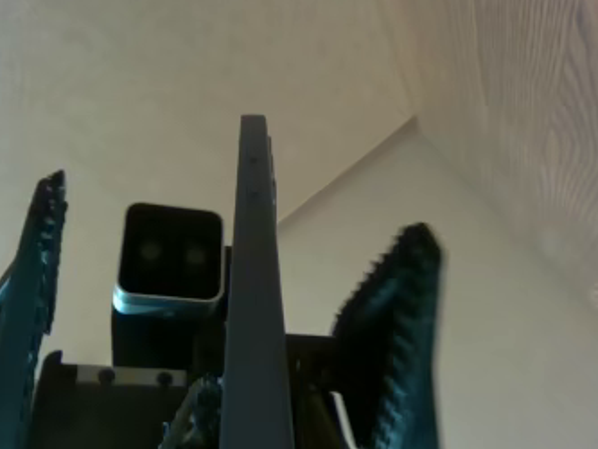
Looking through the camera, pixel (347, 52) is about 72 cm away.
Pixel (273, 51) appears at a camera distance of 63 cm.
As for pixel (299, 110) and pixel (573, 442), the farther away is pixel (573, 442).
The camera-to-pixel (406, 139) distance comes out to 104 cm.
